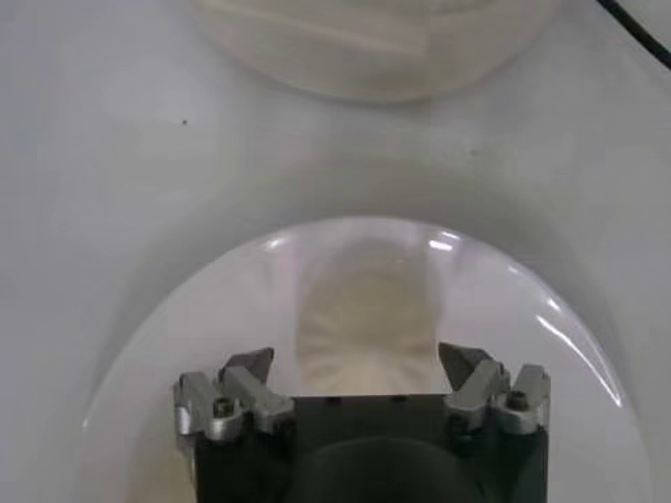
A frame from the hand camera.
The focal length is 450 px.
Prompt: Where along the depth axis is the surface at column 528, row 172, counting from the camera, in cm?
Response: 30.0cm

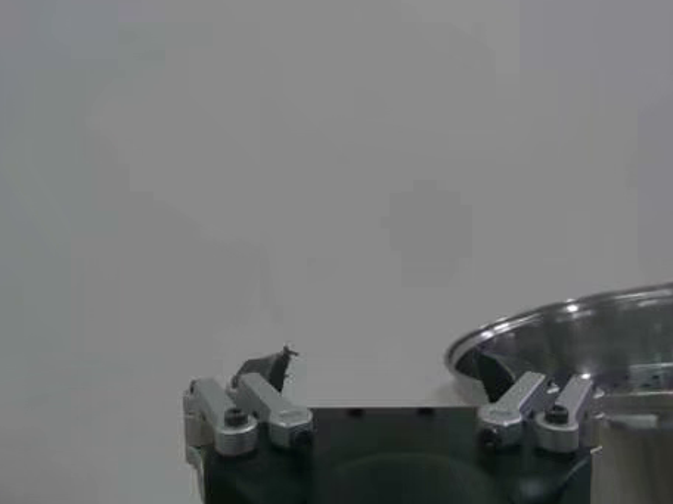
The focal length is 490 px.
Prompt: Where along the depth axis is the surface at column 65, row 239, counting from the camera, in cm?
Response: 59.0cm

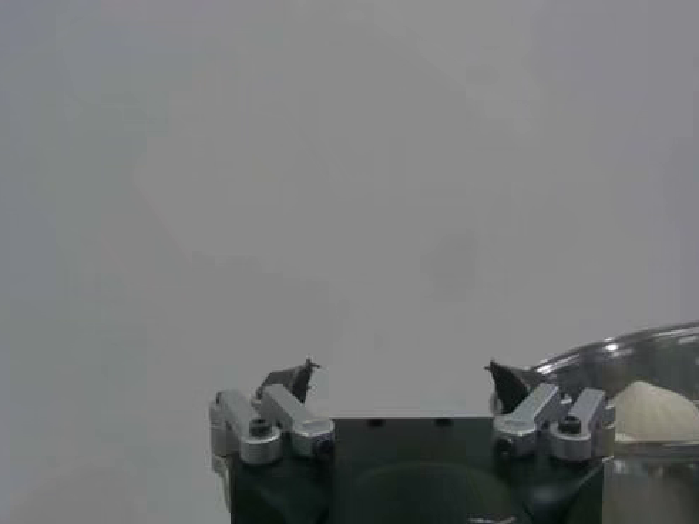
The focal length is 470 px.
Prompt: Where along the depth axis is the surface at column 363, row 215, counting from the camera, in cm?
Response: 58.3cm

